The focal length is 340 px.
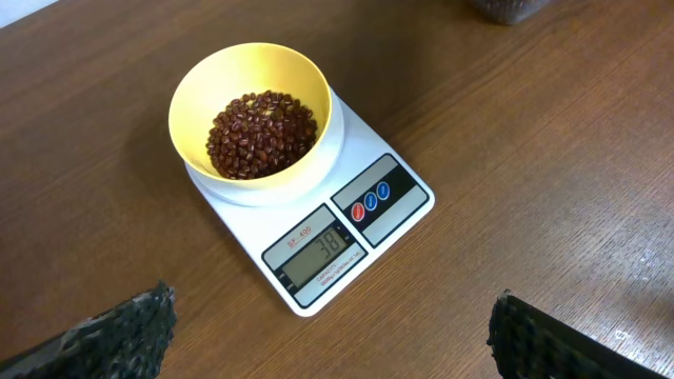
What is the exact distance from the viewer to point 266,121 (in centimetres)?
28.7

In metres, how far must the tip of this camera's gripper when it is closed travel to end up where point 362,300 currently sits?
0.194

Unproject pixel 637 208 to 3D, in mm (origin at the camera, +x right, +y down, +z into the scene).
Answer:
(271, 17, 306)

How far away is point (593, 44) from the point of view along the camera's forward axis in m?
0.377

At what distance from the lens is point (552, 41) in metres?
0.380

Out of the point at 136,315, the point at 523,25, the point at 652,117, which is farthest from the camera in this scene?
the point at 523,25

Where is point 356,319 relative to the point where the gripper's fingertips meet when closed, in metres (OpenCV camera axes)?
(0.016, 0.070, 0.179)

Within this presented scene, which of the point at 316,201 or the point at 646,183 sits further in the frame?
the point at 646,183

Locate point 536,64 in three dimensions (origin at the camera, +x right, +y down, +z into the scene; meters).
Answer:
(0.215, -0.136, 0.367)

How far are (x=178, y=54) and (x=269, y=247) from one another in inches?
10.16

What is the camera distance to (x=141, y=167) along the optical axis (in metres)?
0.329

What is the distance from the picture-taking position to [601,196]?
1.019ft

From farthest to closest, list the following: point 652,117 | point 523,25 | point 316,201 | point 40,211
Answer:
point 523,25, point 652,117, point 40,211, point 316,201

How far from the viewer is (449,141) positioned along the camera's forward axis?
33.3 centimetres

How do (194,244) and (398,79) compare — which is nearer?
(194,244)

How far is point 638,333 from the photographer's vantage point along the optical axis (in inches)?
10.55

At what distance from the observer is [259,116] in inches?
11.39

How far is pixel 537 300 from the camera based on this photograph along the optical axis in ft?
0.912

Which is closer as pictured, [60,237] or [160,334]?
[160,334]

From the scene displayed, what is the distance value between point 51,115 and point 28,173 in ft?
0.220

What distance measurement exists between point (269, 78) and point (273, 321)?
20.4cm

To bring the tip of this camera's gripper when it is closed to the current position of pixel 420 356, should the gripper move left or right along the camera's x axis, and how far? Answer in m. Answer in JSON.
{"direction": "right", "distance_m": 0.065}

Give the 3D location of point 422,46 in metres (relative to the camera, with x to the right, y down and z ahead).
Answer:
(0.094, -0.159, 0.379)

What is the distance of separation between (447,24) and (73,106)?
1.376 ft

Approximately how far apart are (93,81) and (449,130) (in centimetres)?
38.3

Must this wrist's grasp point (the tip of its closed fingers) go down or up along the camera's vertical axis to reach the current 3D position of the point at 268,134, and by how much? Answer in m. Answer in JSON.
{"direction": "up", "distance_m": 0.080}

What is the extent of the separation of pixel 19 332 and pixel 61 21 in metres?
0.350
